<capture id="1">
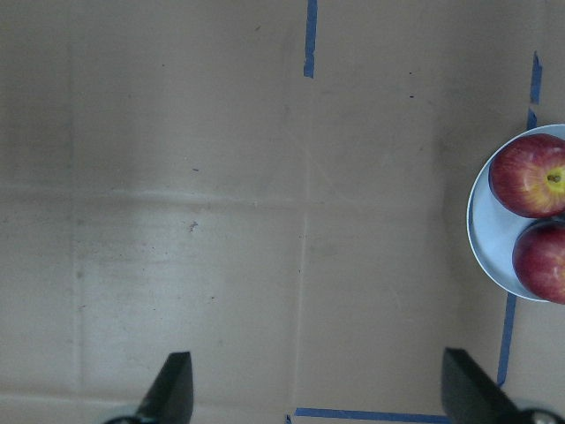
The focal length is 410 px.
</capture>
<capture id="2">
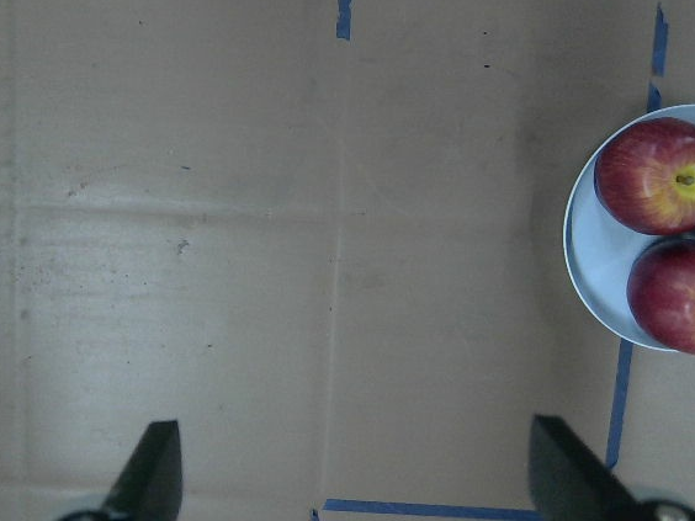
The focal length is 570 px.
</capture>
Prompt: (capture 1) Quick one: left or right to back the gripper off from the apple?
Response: left

